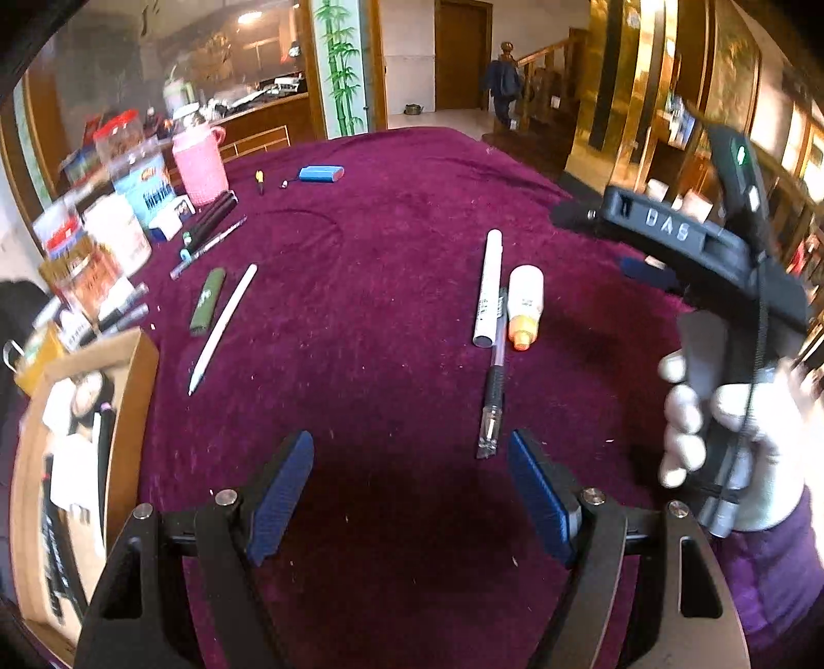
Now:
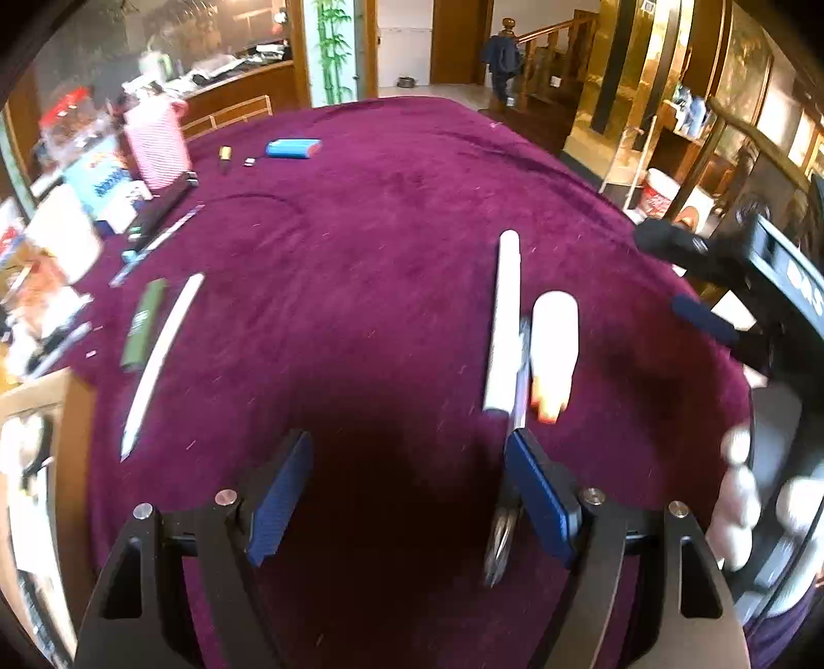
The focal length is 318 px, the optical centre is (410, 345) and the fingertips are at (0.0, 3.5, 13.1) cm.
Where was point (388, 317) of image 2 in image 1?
[402, 292]
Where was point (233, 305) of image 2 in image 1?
[285, 286]
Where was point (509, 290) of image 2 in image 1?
[492, 270]
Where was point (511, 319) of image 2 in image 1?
[491, 287]
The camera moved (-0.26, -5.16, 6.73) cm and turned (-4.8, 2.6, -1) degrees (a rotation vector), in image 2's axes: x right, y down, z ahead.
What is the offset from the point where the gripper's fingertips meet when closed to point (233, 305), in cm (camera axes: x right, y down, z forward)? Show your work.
Match in image 1: (285, 286)
Lens distortion: significant, but it mostly cancels in the depth
Corrected for the turn = (285, 286) rotated by (4.8, -2.6, 1) degrees = (267, 254)
Parallax in y = 254 − 305 = -51 px
Pixels from centre = 254 − 345 = -91 px
Depth = (focal length × move down − pixels from centre × move ahead) / parallax = (318 × (-5.16) − (-91) × 6.73) / (-51) = (-1640.88 − (-612.43)) / (-51) = -1028.45 / (-51) = 20.2 cm
Right of the camera ≈ -12.8 cm
Down from the camera ≈ -2.9 cm
Offset = (right, down, depth) − fingertips = (-12.8, -2.9, 20.2) − (0.0, 3.5, 13.1) = (-12.8, -6.4, 7.1) cm
Between the fingers? no
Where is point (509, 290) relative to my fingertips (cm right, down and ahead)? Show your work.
Match in image 1: (492, 270)
Lens distortion: too large to triangulate
Depth by eye ≈ 19.3 cm
Right of the camera ≈ 6.3 cm
Down from the camera ≈ -3.5 cm
Offset = (right, down, depth) − fingertips = (6.3, -3.5, 19.3) − (0.0, 3.5, 13.1) = (6.3, -7.0, 6.2) cm
Between the fingers? no
